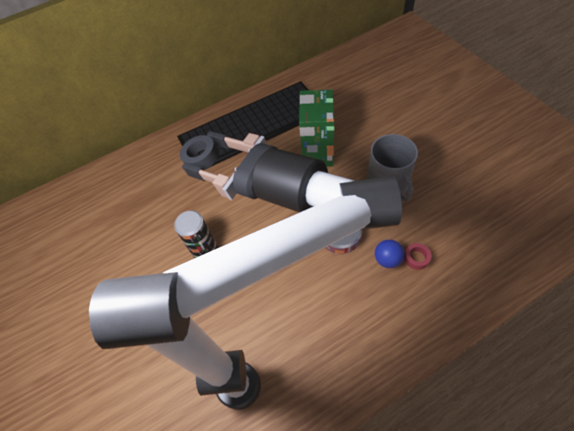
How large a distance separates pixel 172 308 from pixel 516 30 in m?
2.802

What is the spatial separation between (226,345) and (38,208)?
0.572m

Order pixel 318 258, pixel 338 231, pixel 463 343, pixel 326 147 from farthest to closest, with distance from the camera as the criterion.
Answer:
pixel 326 147, pixel 318 258, pixel 463 343, pixel 338 231

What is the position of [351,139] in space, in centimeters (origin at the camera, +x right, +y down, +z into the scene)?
(15.4, -18.2, 94.9)

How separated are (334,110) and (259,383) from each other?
2.183 feet

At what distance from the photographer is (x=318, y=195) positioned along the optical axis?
18.09 inches

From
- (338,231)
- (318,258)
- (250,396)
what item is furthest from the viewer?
(318,258)

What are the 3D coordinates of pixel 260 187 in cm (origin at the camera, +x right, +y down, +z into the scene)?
(-3.3, -3.5, 49.0)

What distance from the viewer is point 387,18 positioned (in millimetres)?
1225

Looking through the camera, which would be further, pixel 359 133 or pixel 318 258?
pixel 359 133

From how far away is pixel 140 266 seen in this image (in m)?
0.822

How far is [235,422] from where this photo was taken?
2.149 feet

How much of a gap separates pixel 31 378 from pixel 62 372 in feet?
0.192

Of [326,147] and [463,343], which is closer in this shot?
[463,343]

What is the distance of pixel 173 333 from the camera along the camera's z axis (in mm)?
301

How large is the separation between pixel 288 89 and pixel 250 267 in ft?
2.573

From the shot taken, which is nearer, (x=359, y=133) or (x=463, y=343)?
(x=463, y=343)

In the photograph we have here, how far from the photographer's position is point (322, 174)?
0.469 metres

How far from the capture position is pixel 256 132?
3.167ft

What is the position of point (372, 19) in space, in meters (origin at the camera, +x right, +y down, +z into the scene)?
(0.257, -0.592, 1.195)

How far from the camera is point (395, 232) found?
0.811 m

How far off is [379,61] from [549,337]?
3.929 feet

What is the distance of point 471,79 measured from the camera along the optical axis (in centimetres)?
101.9
